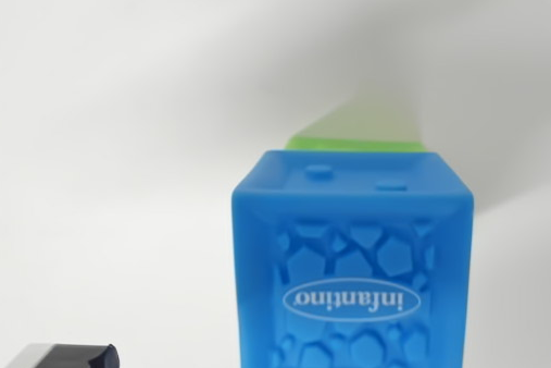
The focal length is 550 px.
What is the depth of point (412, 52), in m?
0.209
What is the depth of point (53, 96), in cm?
21.6
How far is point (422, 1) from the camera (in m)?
0.204
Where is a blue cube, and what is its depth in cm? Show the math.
Location: (354, 240)
Opposite edges: (236, 274), (467, 277)
Apparent size = √((467 - 236)² + (277 - 274)²) = 231 px
Real size ≈ 5.3 cm
Distance from the camera = focal length · real size / apparent size = 550 · 5.3 / 231 = 12.6 cm
